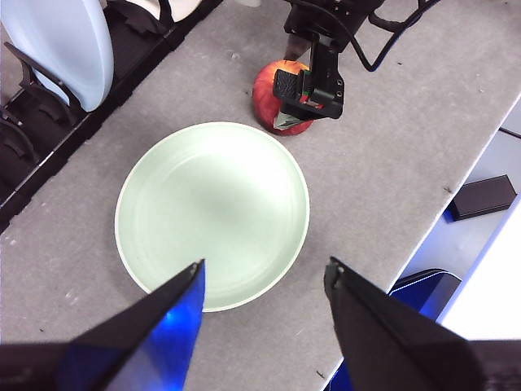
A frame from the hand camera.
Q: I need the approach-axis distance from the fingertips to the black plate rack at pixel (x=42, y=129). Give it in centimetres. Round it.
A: Around 34 cm to go.
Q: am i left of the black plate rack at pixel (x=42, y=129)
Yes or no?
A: No
